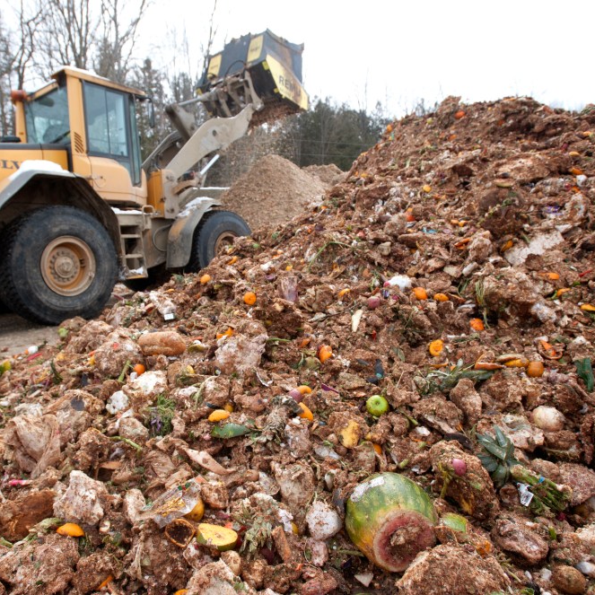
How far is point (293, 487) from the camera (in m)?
1.73
